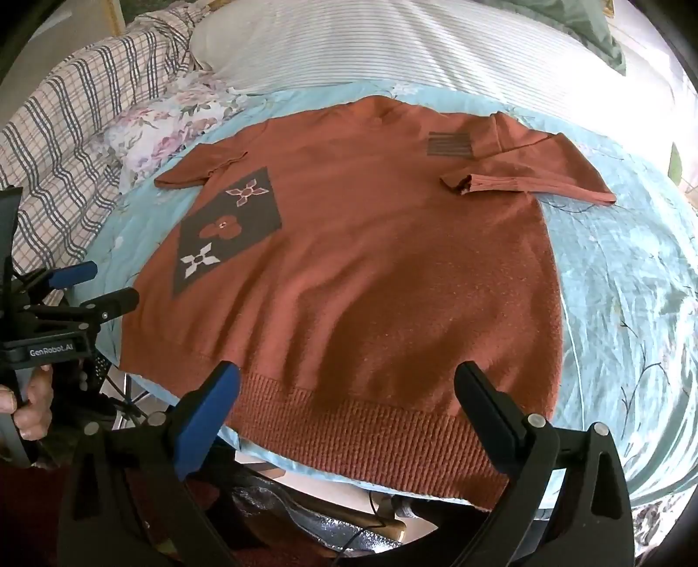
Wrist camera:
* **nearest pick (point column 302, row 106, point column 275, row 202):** point column 275, row 202
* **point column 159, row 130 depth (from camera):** 48.4 cm
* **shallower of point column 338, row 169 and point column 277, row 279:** point column 277, row 279
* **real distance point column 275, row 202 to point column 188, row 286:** 13.5 cm
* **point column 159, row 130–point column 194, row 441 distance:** 76.4 cm
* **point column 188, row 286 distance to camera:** 23.9 cm
